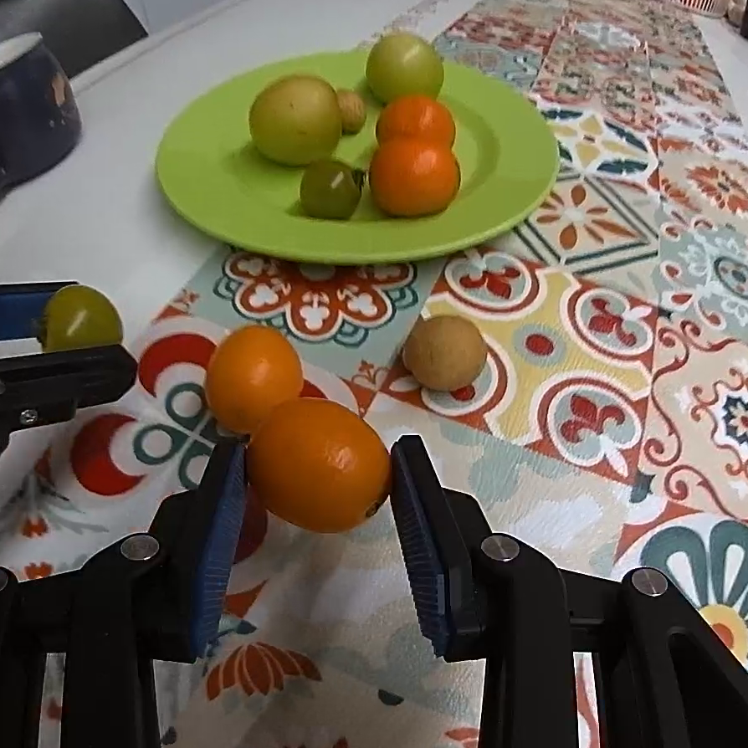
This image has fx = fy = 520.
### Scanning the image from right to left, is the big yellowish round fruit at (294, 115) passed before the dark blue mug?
yes

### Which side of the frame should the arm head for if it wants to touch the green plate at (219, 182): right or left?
left

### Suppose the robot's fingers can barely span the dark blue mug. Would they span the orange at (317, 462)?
yes

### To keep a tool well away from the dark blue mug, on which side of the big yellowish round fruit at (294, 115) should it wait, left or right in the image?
right

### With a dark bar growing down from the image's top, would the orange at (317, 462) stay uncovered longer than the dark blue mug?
yes

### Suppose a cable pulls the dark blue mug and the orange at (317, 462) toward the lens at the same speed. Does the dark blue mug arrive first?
no

